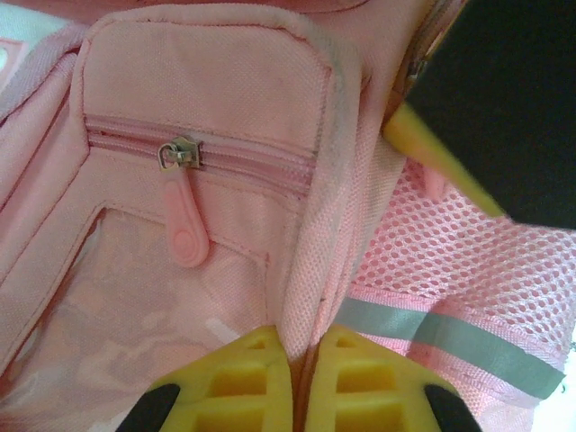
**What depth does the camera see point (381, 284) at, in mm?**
110 millimeters.

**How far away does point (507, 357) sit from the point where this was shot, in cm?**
10.2 centimeters.

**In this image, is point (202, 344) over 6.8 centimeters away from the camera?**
Yes.

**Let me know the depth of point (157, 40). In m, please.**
0.111 meters.

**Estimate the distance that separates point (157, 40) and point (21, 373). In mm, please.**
133 millimeters.

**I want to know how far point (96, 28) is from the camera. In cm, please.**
12.3 centimeters.

